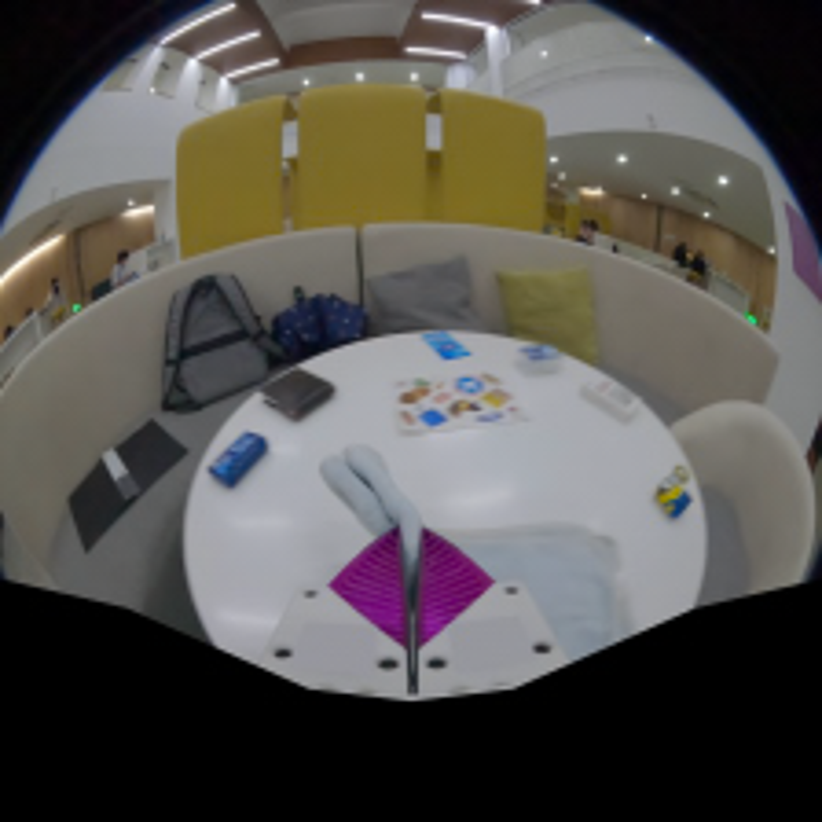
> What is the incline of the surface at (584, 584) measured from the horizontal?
around 1°
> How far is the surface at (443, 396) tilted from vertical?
around 89°
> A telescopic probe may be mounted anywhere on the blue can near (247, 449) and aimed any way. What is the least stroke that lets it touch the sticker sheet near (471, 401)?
around 0.203 meters
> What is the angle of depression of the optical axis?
around 38°
